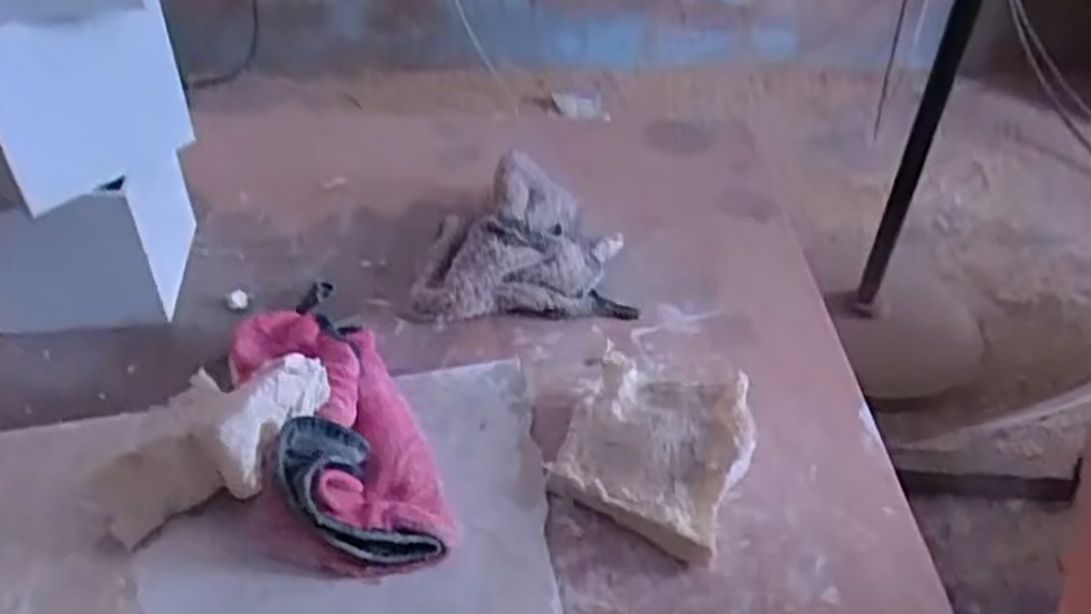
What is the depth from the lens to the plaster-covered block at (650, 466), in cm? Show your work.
Opposite edges: (742, 371), (657, 546)
Actual span across the line of sight ≈ 10.9 cm
Span in the image = √((742 - 657)² + (546 - 371)²) = 195 px
Focal length ≈ 900 px
Depth = focal length · actual span / span in the image = 900 · 10.9 / 195 = 50.3 cm
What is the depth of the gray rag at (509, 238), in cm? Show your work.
Opposite edges: (406, 314), (640, 313)
Actual span across the line of sight ≈ 16.9 cm
Span in the image = √((640 - 406)² + (314 - 313)²) = 234 px
Depth = focal length · actual span / span in the image = 900 · 16.9 / 234 = 65.0 cm
